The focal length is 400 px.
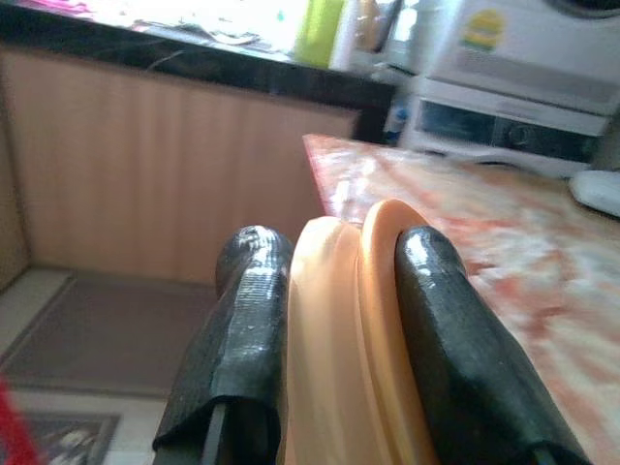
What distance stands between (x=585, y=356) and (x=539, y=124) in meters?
0.876

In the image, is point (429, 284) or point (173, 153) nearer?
point (429, 284)

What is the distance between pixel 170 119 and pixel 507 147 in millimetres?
902

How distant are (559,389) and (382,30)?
98.8 cm

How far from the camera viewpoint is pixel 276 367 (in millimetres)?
61

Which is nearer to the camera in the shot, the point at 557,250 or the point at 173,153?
the point at 557,250

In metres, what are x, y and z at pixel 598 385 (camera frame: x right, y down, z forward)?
(0.215, 0.116, 0.299)

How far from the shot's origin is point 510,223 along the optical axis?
57.9 cm

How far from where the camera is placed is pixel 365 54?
1109 millimetres

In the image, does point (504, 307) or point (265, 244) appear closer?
point (265, 244)

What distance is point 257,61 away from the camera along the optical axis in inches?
39.96

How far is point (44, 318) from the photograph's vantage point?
110.1 centimetres

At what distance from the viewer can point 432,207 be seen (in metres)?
0.572

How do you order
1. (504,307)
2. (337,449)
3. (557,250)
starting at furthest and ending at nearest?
1. (557,250)
2. (504,307)
3. (337,449)

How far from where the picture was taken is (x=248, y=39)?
129.7cm

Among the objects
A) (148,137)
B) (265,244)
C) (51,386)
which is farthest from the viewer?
(148,137)

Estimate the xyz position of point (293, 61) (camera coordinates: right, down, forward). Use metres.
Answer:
(-0.056, -0.450, 1.043)

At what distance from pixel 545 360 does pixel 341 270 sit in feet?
0.989

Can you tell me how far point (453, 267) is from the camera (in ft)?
0.257

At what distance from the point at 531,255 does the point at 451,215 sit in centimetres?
11.4

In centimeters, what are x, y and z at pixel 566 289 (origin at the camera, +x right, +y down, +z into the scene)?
(27.3, 6.2, 42.7)

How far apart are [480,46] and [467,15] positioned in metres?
0.080

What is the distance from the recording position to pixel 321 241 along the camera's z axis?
9.3 cm
